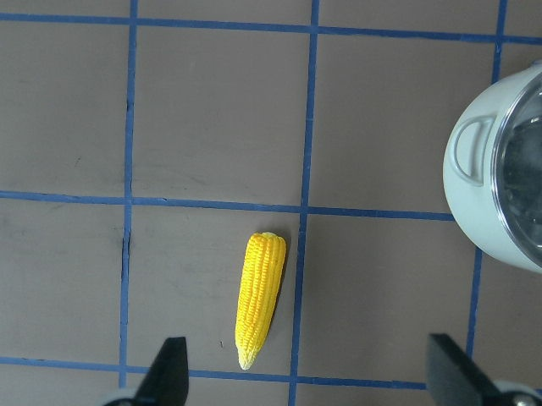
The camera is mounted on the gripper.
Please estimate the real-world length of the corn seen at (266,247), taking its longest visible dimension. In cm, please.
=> Roughly 18.2 centimeters.
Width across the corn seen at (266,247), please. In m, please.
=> Roughly 0.047 meters.
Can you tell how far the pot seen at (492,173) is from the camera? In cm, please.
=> Roughly 38.8 centimeters.
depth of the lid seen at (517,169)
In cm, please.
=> Roughly 48.8 centimeters.
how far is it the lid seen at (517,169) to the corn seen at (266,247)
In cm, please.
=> Roughly 32.8 centimeters.
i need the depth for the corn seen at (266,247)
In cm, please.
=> Roughly 49.0 centimeters.
